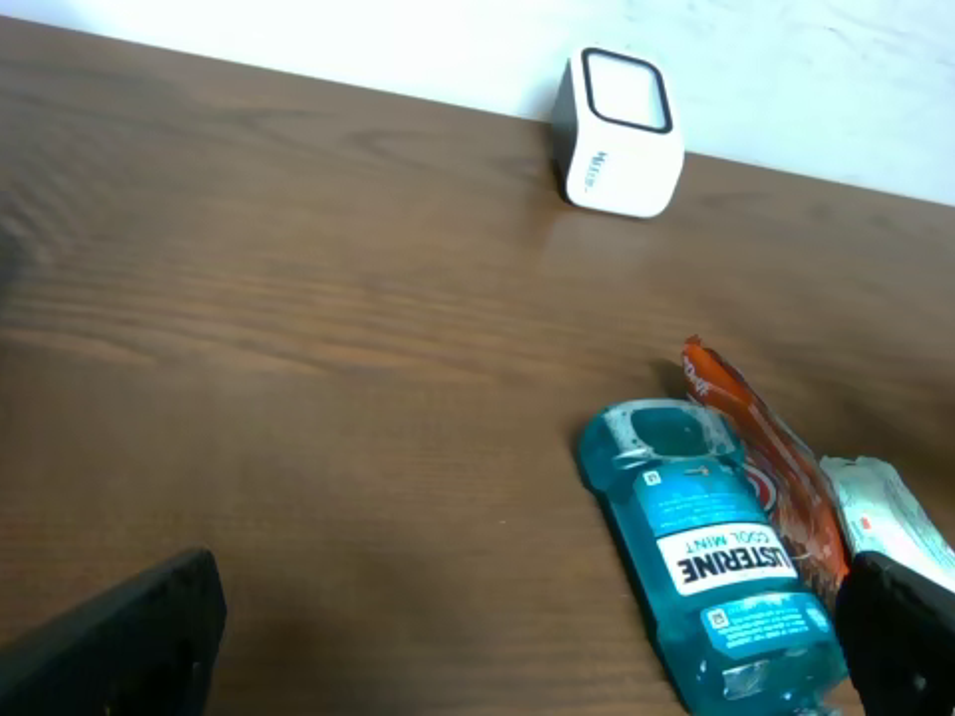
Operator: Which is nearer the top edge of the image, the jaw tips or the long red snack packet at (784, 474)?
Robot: the long red snack packet at (784, 474)
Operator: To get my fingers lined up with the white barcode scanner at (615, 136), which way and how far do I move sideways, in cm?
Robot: 6.4 cm to the right
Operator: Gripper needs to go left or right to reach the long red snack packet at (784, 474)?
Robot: right
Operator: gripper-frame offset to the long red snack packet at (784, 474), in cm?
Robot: 12.1 cm to the right / 10.7 cm down / 17.5 cm forward
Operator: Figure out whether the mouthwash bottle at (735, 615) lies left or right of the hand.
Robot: right
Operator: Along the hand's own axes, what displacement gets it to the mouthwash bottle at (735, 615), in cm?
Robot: 7.6 cm to the right / 11.4 cm down / 9.8 cm forward
